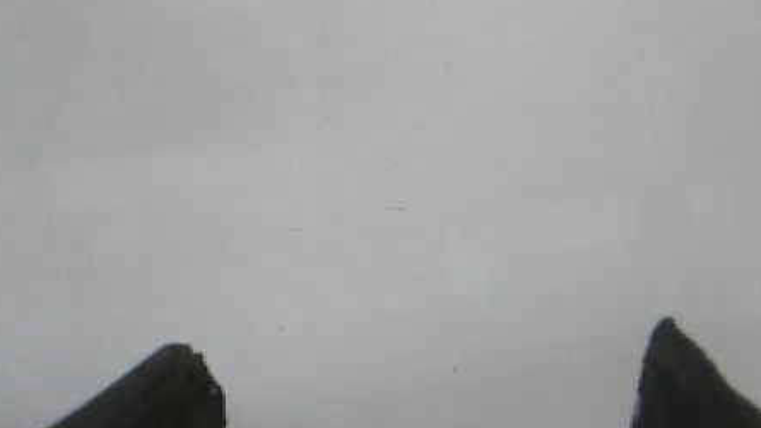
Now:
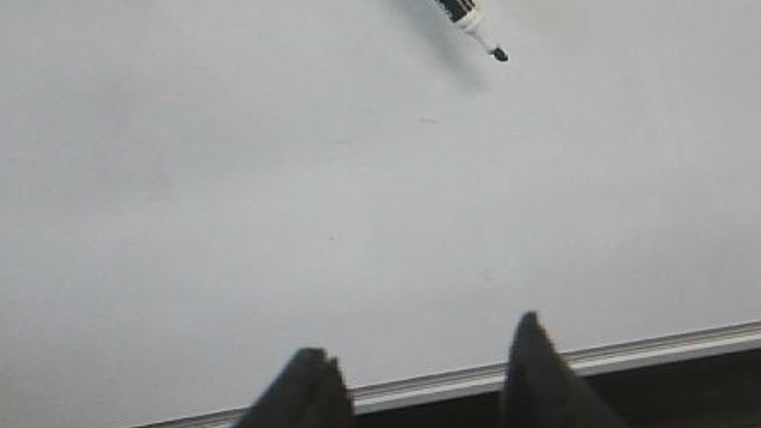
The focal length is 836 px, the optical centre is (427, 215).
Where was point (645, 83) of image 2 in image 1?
[644, 174]
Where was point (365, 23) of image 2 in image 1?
[327, 102]
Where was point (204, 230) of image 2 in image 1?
[135, 319]
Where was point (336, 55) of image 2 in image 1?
[292, 137]
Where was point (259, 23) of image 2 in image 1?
[201, 99]
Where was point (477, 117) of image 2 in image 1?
[454, 206]
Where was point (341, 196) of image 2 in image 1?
[295, 285]
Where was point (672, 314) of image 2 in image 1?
hidden
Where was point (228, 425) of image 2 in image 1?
out of view
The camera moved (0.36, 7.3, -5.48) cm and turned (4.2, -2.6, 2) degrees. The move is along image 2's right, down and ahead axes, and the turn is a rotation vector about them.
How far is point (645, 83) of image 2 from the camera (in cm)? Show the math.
Same point in image 1: (644, 174)
Lens distortion: small
With the camera's turn undone = (644, 174) rotated by (-4.2, 2.6, -2) degrees = (684, 227)
Shift in y = 227 - 83 = 144 px
Pixels from centre = 227 - 215 = 12 px
Depth = (focal length × move down - pixels from centre × move ahead) / shift = (836 × 7.3 - 12 × (-5.48)) / 144 = (6102.8 - (-65.76)) / 144 = 6168.56 / 144 = 42.8 cm
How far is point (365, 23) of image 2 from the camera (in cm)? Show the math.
Same point in image 1: (327, 102)
Lens distortion: small
With the camera's turn undone = (327, 102) rotated by (-4.2, 2.6, -2) degrees = (363, 167)
Shift in y = 167 - 23 = 144 px
Pixels from centre = 167 - 215 = -48 px
Depth = (focal length × move down - pixels from centre × move ahead) / shift = (836 × 7.3 - (-48) × (-5.48)) / 144 = (6102.8 - 263.04) / 144 = 5839.76 / 144 = 40.6 cm
